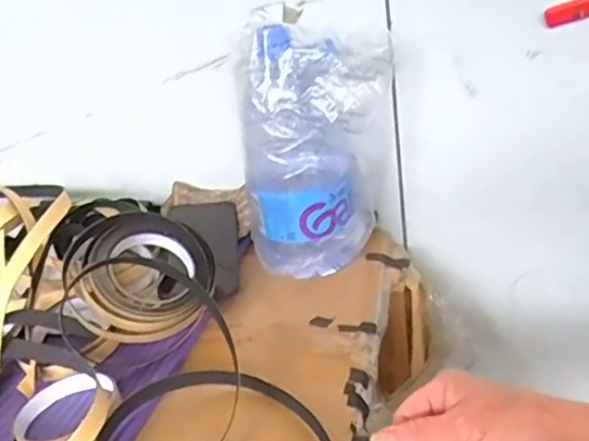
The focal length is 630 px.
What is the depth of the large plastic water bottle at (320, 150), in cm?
63.7
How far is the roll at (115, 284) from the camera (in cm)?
59.9
